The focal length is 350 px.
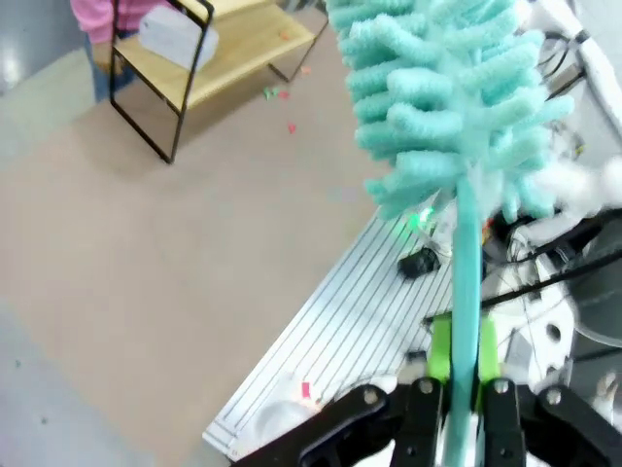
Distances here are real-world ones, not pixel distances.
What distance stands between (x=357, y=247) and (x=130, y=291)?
0.558m

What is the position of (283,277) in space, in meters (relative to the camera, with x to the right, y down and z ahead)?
(-0.070, 0.052, 0.699)

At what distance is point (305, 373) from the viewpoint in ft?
2.300

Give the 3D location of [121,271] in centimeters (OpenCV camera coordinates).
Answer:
(-32.1, 3.3, 51.2)

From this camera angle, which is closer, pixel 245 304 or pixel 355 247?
pixel 245 304

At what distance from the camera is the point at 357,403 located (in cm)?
9.7

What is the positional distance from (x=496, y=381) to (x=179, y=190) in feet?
2.107

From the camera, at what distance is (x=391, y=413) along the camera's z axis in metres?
0.097

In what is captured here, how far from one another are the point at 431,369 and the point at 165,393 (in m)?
0.503

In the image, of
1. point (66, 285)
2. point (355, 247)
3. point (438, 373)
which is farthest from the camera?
point (355, 247)

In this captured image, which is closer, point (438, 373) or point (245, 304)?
point (438, 373)

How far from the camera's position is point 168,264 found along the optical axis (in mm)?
566

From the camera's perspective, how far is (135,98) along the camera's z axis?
639mm

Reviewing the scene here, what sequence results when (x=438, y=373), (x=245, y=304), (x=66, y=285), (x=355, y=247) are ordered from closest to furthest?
(x=438, y=373) → (x=66, y=285) → (x=245, y=304) → (x=355, y=247)

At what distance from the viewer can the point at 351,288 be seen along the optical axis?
852mm

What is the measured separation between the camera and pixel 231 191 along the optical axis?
706 millimetres

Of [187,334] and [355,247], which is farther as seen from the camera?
[355,247]

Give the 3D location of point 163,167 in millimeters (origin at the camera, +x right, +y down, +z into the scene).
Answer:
(-302, -164, 629)

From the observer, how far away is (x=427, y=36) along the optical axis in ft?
0.358

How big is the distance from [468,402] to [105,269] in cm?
55.5

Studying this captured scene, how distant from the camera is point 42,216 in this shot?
45.6 centimetres

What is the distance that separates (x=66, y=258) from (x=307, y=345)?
1.632ft

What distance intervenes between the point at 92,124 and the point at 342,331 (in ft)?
2.304
